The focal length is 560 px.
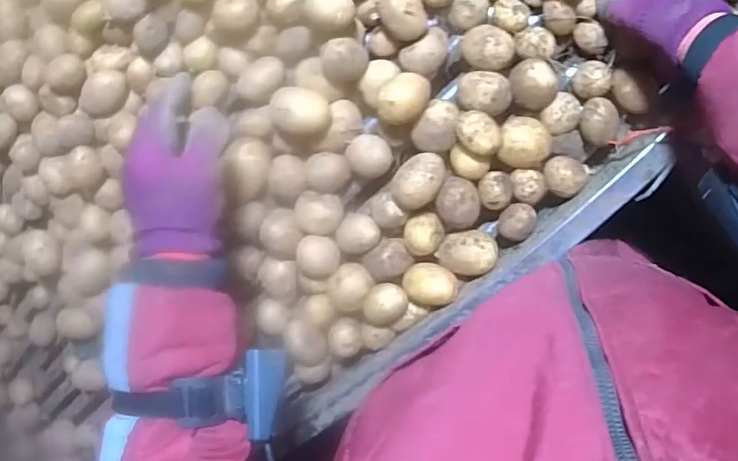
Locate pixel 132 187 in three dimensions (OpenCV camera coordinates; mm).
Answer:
(-173, -32, 382)

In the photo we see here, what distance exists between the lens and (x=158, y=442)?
33.9 cm

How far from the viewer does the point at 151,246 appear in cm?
37.5

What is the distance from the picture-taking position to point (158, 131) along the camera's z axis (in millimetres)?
388

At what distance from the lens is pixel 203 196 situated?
1.270 ft

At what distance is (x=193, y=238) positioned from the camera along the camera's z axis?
381mm

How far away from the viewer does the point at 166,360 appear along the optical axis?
34.8cm

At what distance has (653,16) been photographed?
35.7 centimetres

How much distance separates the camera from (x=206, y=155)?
15.53 inches

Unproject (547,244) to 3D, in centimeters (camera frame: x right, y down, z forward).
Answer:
(15.7, 1.3, 47.4)

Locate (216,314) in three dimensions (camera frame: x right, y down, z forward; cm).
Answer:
(-10.3, 5.8, 36.8)

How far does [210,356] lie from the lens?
14.32 inches
